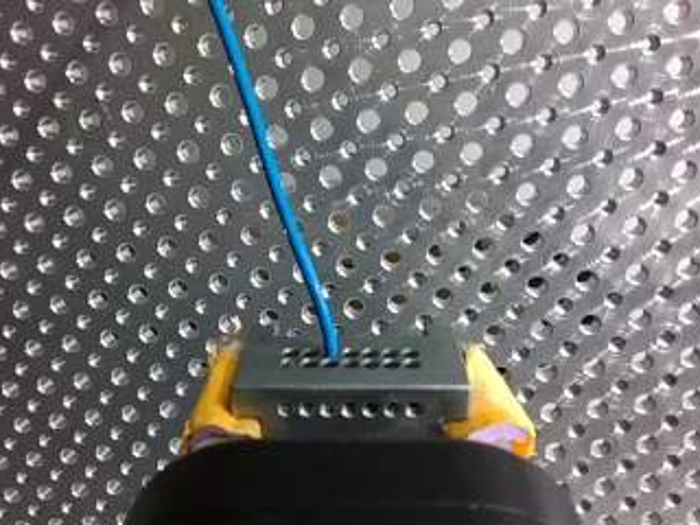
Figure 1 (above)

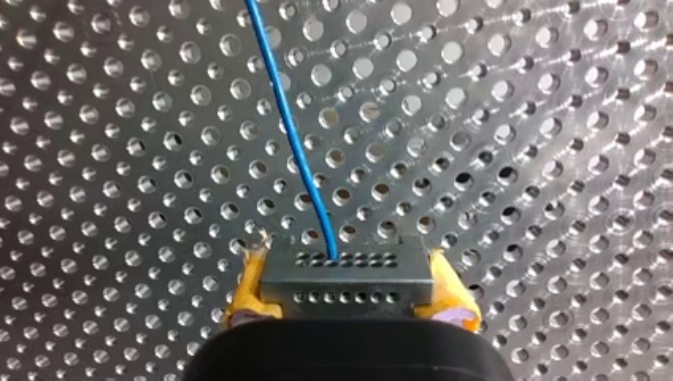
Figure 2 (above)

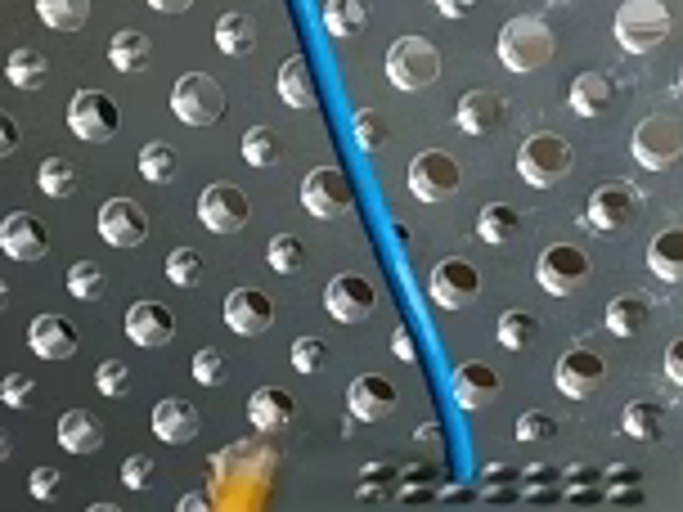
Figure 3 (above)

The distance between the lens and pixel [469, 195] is 24 centimeters.
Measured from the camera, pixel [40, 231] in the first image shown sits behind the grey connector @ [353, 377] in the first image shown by 19 centimeters.
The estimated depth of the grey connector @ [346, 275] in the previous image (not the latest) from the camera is 11 centimeters.
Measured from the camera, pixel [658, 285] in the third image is 24 centimeters away.
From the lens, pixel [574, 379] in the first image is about 29 centimeters away.
